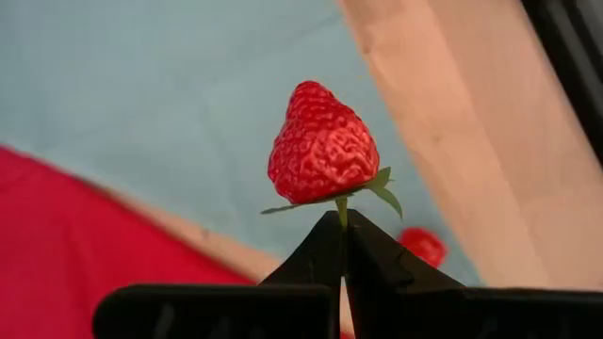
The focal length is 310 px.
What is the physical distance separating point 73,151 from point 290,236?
16.1cm

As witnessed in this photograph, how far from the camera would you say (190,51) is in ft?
0.665

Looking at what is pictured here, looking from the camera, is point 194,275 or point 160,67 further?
point 160,67

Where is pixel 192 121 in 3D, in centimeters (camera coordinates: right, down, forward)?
(-7.2, -3.3, 19.7)

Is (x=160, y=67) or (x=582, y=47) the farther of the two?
(x=160, y=67)

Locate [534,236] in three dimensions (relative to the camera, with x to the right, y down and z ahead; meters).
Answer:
(0.124, 0.034, 0.162)

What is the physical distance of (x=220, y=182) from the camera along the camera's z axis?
0.618 feet

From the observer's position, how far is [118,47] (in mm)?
212

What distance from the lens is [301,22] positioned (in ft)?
0.631

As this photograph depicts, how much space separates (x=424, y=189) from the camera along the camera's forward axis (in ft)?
0.558

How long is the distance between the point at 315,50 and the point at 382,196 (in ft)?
0.323

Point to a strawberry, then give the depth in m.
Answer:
(324, 142), 0.082 m

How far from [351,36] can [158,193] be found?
0.156 meters

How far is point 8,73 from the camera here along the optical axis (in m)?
0.223

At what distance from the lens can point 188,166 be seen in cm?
19.3

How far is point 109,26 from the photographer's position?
0.214 meters

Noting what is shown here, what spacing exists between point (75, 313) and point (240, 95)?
17.4 cm
